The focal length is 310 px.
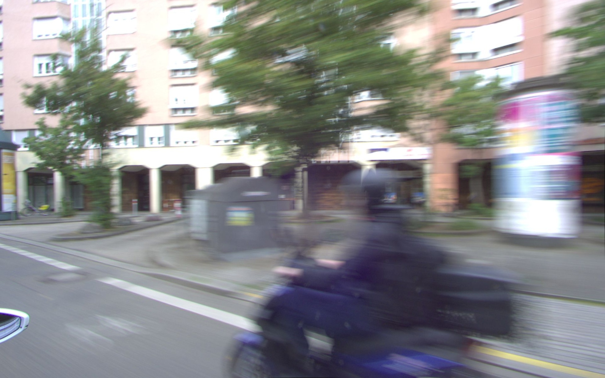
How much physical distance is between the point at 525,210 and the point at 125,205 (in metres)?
26.9

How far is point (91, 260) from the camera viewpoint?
24.5ft

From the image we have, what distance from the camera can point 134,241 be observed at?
33.0ft

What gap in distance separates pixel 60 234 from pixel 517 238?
47.6 ft

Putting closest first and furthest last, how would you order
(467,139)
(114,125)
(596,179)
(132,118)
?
(114,125) < (132,118) < (467,139) < (596,179)

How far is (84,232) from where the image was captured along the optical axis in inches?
447

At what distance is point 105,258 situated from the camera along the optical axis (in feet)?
25.3

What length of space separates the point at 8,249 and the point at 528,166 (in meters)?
14.4

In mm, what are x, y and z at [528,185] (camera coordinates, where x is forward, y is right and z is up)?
(7868, 5739, 220)

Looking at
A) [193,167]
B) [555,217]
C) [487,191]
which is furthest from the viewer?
[193,167]

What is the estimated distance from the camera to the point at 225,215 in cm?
659

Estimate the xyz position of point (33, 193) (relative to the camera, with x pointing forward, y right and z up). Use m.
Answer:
(29.69, -25.84, 0.15)

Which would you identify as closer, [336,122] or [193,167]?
[336,122]

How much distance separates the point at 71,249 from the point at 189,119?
5529 millimetres

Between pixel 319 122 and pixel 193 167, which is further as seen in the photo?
pixel 193 167

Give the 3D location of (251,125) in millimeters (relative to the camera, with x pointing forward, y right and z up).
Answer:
(7150, -1187, 1549)

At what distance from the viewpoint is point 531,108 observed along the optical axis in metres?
7.83

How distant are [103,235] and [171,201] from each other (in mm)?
14292

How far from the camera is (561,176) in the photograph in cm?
765

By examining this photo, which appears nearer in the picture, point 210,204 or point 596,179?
point 210,204

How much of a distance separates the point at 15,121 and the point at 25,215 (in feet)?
28.7

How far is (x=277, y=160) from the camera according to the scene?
15.5 meters

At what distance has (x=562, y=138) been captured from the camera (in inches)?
302
